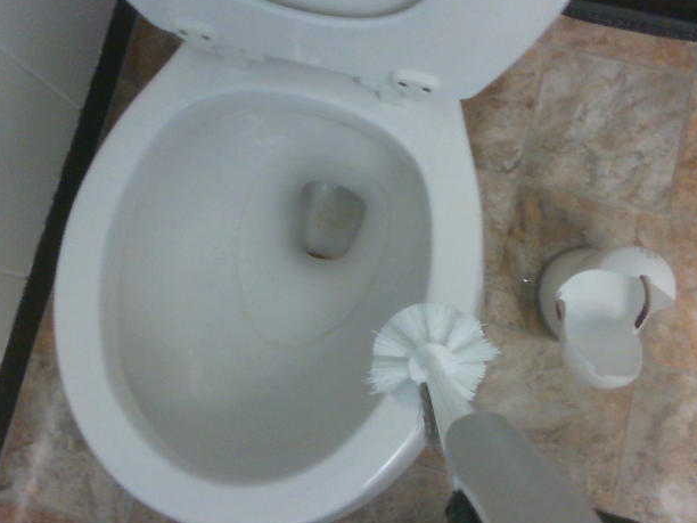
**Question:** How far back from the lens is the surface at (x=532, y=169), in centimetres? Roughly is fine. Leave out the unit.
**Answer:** 97

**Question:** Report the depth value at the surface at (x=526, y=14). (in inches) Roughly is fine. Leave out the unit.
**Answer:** 17

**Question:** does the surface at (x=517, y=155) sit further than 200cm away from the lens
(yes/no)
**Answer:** No

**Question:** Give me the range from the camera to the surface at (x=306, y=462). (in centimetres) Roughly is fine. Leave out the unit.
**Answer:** 57

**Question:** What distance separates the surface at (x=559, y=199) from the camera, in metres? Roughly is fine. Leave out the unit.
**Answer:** 0.96

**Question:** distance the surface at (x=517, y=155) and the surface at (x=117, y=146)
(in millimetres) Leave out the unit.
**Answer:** 572

